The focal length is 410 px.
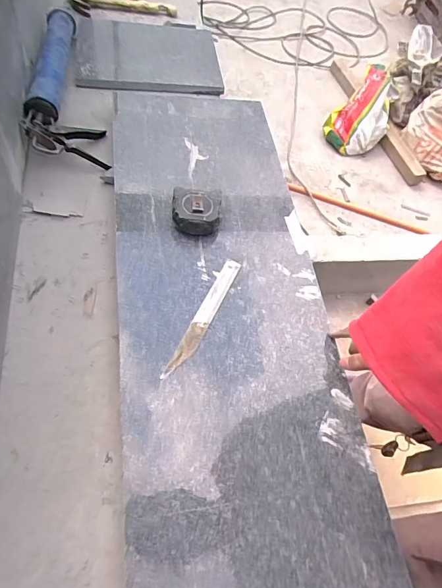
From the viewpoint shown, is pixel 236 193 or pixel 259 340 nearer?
pixel 259 340

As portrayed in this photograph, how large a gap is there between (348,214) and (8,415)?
58.44 inches

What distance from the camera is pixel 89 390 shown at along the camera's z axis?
0.574 m

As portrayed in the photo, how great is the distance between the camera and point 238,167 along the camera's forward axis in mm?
799

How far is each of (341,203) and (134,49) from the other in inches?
40.86

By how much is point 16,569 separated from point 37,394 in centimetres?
20.2

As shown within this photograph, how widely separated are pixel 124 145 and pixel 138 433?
0.543 metres

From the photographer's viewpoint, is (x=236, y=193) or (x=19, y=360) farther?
(x=236, y=193)

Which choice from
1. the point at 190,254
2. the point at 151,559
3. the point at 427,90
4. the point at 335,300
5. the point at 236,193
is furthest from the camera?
the point at 427,90

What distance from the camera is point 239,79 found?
217.3cm

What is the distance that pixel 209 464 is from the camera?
51.6 centimetres

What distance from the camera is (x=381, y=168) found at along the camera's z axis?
1897 mm

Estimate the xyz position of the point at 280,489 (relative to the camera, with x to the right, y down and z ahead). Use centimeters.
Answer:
(7.6, 24.8, 51.3)

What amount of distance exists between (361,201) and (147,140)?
121.6cm

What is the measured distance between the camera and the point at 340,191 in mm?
1753

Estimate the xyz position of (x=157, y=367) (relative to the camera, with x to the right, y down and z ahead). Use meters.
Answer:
(-0.089, 0.103, 0.569)

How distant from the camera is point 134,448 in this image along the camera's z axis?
0.503 m

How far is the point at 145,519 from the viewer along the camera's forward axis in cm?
47.0

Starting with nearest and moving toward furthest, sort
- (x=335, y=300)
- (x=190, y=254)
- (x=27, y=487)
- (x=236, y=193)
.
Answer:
(x=27, y=487) < (x=190, y=254) < (x=236, y=193) < (x=335, y=300)

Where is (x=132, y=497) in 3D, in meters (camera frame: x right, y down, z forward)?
(-0.104, 0.239, 0.477)

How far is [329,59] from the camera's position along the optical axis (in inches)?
94.95

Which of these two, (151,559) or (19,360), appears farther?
(19,360)

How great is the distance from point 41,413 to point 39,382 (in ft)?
0.142
